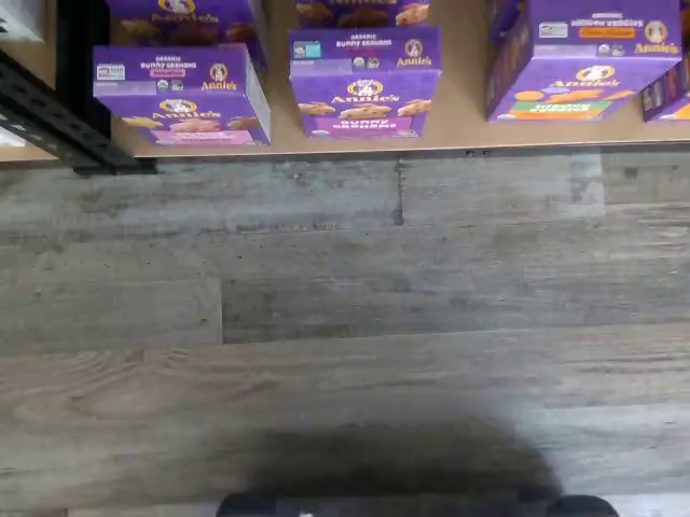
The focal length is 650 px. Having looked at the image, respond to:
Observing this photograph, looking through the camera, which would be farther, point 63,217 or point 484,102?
point 63,217

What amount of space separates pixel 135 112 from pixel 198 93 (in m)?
0.09

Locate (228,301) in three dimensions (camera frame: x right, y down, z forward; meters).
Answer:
(-0.164, 0.040, 0.842)

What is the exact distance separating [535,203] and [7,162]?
27.50 inches

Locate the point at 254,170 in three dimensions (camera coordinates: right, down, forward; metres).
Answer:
(-0.131, -0.132, 0.859)

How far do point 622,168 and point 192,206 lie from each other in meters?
0.57

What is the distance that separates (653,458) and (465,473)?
23.6 centimetres

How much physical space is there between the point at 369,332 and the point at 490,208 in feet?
0.74

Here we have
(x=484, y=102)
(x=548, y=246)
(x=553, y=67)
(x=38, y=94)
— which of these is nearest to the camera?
(x=38, y=94)

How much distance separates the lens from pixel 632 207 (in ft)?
2.79

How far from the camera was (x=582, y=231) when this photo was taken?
0.85 m

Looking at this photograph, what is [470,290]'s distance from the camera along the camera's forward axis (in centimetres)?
83.9

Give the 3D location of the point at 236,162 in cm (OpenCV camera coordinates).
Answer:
(-15.6, -14.3, 86.1)

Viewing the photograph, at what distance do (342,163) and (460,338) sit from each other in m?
0.28

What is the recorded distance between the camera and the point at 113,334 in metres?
0.84

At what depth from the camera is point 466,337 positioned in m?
0.83

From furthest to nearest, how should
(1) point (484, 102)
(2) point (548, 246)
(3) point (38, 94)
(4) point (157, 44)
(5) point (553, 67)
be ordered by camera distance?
(2) point (548, 246)
(1) point (484, 102)
(4) point (157, 44)
(5) point (553, 67)
(3) point (38, 94)

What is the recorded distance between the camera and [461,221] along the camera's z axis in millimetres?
849

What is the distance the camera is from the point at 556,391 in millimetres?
824

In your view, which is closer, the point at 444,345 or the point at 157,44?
the point at 157,44

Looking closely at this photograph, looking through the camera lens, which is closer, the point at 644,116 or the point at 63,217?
the point at 644,116

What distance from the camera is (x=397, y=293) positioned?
83.9 centimetres

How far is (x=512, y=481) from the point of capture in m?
0.81
